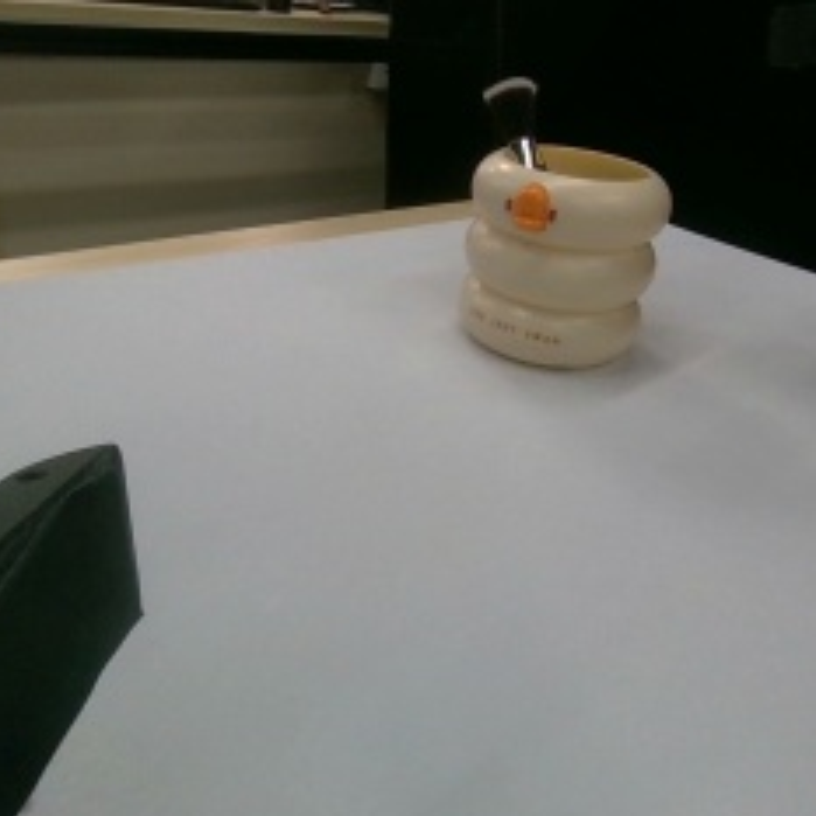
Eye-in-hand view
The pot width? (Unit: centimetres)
10.0 cm
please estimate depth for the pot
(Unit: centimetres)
37.0 cm
